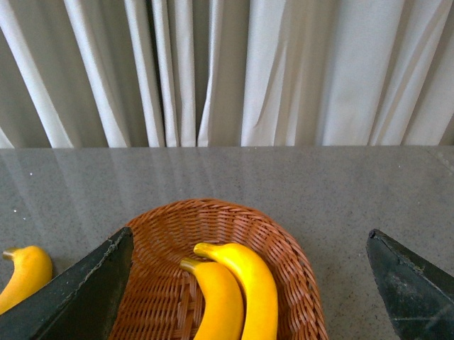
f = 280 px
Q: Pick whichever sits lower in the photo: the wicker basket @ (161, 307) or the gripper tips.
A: The wicker basket @ (161, 307) is lower in the photo.
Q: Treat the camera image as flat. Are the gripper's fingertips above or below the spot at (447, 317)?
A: In the camera image, the gripper's fingertips are above the spot at (447, 317).
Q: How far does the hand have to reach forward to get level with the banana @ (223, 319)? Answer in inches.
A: The banana @ (223, 319): 3.1in.
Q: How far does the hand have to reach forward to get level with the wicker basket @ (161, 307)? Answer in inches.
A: The wicker basket @ (161, 307): 4.7in.
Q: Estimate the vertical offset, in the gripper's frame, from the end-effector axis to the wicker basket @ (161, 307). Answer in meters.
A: Go 0.218m down.
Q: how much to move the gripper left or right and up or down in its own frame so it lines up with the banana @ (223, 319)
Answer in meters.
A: Shift 0.012m to the left and 0.174m down.
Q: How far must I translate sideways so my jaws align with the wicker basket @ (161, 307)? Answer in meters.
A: Looks like 0.082m to the left.
